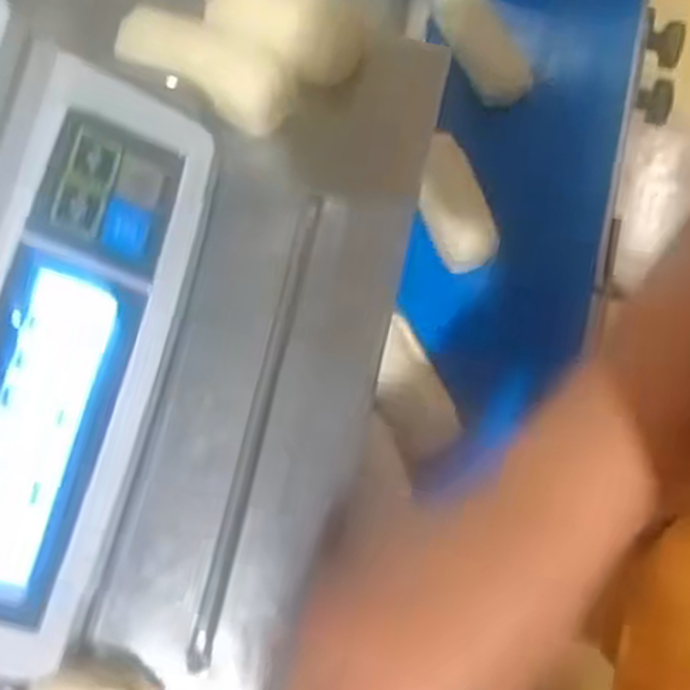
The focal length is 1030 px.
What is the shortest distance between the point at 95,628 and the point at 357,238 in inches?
8.17

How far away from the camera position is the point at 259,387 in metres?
0.470

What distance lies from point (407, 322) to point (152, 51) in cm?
25.5

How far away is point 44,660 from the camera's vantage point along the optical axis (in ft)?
1.398

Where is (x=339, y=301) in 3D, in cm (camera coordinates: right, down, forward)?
(-0.2, -2.1, 48.7)

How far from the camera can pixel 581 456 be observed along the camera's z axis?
0.345 metres

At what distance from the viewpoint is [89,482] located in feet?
1.446

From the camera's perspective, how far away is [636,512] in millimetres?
333

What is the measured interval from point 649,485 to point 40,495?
0.243 meters

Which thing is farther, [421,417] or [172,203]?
[421,417]

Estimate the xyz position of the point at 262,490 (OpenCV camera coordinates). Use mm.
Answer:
(-36, 64, 464)

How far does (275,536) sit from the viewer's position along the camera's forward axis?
0.460 m

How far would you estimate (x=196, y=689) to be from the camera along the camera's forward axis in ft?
1.465

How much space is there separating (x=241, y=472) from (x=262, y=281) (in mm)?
89

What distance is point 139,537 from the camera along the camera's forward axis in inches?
17.79

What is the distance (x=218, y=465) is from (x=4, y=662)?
0.371 ft

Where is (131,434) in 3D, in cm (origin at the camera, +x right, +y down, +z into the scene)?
(-9.1, 3.8, 44.9)

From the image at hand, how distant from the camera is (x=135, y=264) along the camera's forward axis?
43.4cm

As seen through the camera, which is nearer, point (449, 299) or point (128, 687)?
point (128, 687)

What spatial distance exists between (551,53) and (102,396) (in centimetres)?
55.8

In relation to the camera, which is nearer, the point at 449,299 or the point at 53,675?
the point at 53,675
